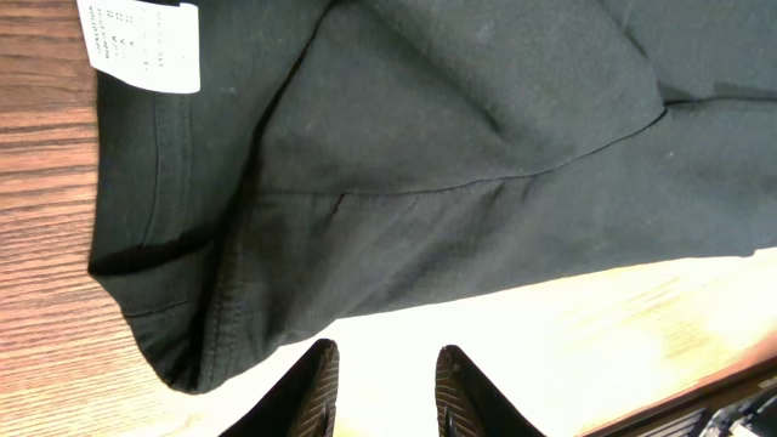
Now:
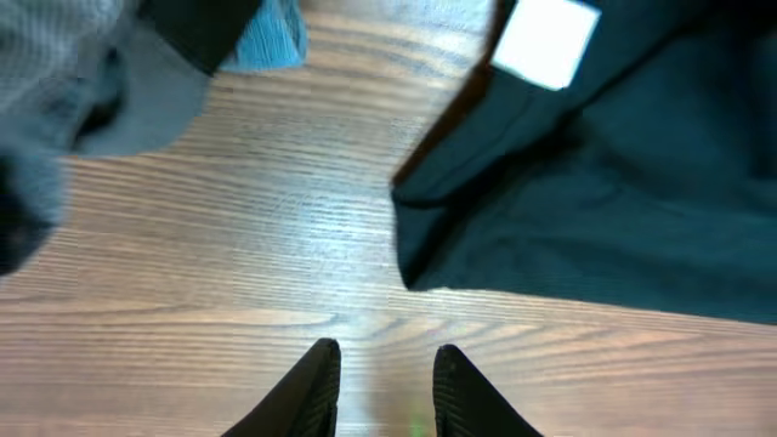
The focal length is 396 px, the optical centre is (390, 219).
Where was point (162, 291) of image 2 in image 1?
out of view
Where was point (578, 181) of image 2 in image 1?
[388, 210]
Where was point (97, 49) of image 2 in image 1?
out of view
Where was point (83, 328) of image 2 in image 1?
out of view
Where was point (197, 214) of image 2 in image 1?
out of view
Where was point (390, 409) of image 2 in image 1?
out of view
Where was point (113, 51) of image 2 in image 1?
out of view
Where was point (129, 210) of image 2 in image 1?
out of view
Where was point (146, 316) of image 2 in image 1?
out of view
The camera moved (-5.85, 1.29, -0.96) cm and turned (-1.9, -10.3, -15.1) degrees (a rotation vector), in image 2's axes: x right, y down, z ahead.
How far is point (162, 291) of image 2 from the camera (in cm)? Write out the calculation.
In image 1: out of view, so can't triangulate
Depth by eye ≈ 21.9 cm
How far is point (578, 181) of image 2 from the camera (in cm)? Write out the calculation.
In image 1: (388, 210)
Lens distortion: small
Corrected for the turn = (388, 210) rotated by (1.9, 10.3, 15.1) degrees = (463, 206)
Parallax in x = 463 - 578 = -115 px
Pixels from centre = 463 - 390 = 73 px
Depth = (focal length × move right - pixels from centre × move ahead) / parallax = (396 × (-5.85) - 73 × (-0.96)) / (-115) = (-2316.6 - (-70.08)) / (-115) = -2246.52 / (-115) = 19.5 cm
